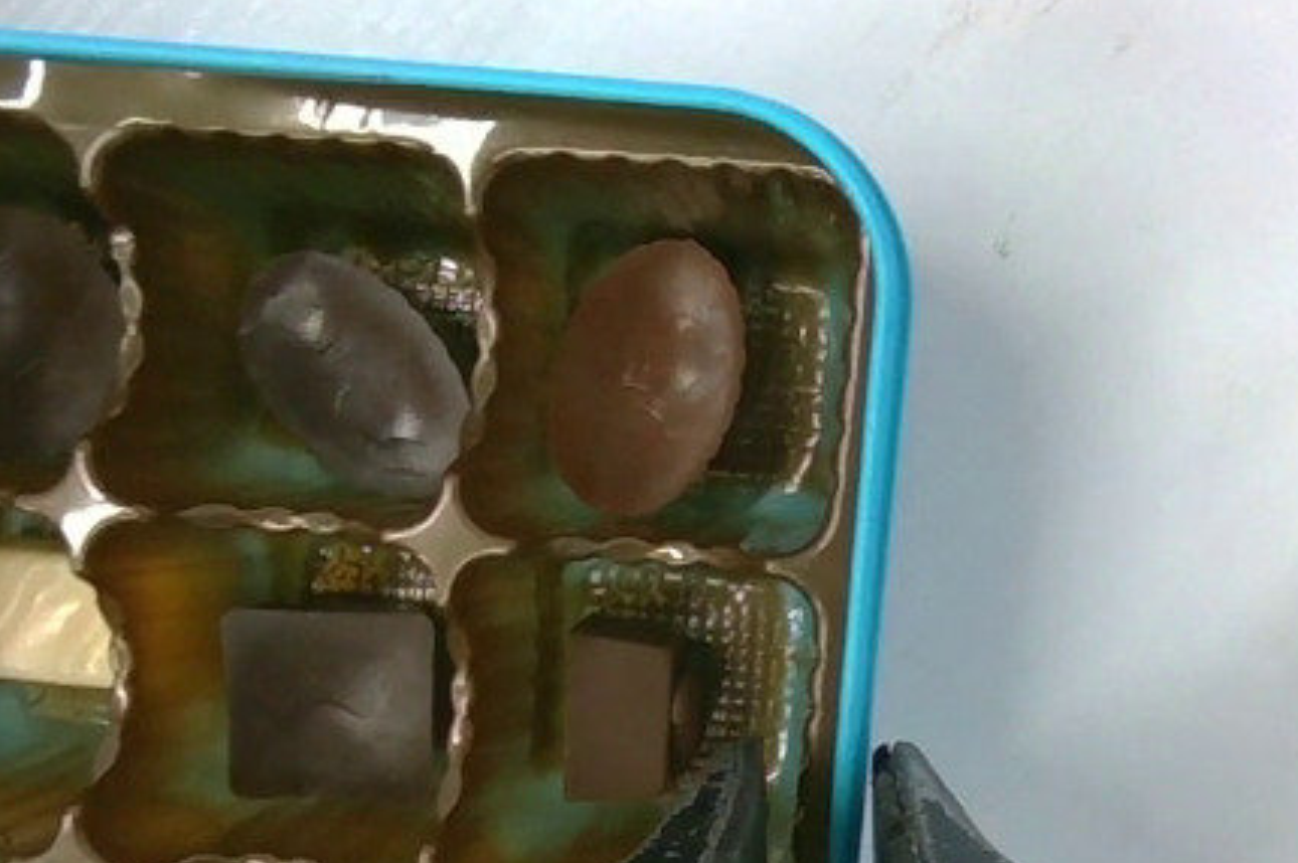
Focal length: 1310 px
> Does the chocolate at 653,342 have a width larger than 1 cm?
yes
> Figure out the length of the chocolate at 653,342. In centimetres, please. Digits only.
4
